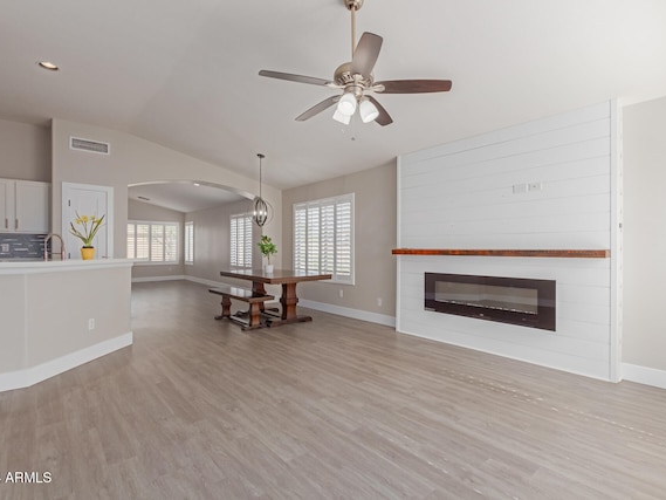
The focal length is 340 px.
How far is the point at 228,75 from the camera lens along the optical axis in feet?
12.9

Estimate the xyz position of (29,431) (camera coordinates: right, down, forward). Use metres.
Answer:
(-2.05, 1.23, 2.39)

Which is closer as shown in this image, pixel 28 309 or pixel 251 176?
pixel 28 309

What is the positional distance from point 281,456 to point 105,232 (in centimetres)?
545

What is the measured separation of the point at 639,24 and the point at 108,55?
15.9 feet

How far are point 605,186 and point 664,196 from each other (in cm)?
45

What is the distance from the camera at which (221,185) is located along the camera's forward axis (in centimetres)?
723

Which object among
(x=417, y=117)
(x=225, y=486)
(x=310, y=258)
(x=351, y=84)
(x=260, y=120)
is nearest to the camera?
(x=225, y=486)

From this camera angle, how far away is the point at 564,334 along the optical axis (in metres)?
3.48

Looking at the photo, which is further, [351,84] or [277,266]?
[277,266]

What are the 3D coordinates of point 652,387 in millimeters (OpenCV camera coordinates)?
(2929, 1253, 3056)

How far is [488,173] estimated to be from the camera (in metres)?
4.10

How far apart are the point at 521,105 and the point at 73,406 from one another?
16.0 ft

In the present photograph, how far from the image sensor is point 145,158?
250 inches

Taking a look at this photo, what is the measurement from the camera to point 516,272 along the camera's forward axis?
3.85 metres

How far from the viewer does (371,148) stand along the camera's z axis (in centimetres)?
504

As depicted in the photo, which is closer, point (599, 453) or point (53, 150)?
point (599, 453)

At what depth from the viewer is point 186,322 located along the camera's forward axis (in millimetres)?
5835

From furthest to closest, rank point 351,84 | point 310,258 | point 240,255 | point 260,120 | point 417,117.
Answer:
point 240,255
point 310,258
point 260,120
point 417,117
point 351,84

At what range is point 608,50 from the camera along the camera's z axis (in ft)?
8.60

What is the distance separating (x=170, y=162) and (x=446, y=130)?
5.10 m

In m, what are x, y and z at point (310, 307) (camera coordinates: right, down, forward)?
(-0.45, 1.20, 7.19)

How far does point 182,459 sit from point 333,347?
2480mm
